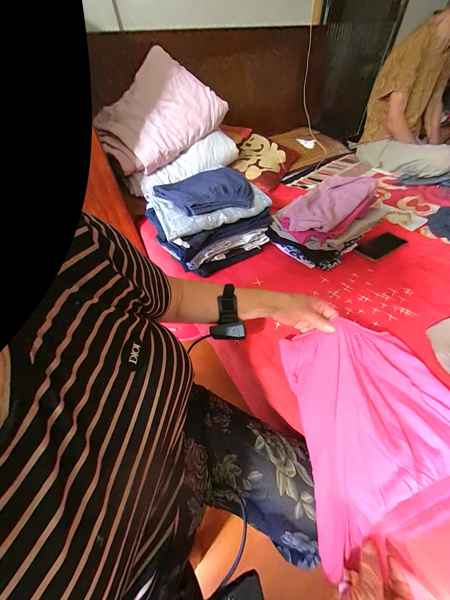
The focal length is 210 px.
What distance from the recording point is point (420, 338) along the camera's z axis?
1.466 ft

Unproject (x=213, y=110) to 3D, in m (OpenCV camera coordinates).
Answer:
(-0.046, -0.760, 0.854)

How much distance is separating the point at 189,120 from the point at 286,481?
42.58 inches

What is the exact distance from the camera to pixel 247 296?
1.382ft

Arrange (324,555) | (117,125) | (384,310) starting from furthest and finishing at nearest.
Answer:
(117,125)
(384,310)
(324,555)

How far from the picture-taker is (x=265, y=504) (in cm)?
31.7

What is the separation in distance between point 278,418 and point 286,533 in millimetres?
208

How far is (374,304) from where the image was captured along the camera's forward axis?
1.712 ft

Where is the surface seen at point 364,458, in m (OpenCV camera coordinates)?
(0.203, 0.230, 0.309)

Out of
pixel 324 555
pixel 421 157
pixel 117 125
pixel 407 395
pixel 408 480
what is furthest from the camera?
pixel 421 157

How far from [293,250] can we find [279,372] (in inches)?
15.52

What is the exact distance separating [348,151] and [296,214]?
1125 mm

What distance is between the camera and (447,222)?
72.6 cm

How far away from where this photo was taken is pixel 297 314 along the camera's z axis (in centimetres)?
38.4

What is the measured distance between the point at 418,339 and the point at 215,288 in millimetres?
438

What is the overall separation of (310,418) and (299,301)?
19.7cm

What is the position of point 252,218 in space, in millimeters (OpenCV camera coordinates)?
(77, -224, 587)

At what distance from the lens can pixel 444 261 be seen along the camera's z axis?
618mm

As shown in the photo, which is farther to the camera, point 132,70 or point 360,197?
point 132,70

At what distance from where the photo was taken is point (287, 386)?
15.42 inches

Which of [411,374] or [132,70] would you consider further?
[132,70]

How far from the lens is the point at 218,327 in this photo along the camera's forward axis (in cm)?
41.4

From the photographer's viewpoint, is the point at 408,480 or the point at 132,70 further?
the point at 132,70
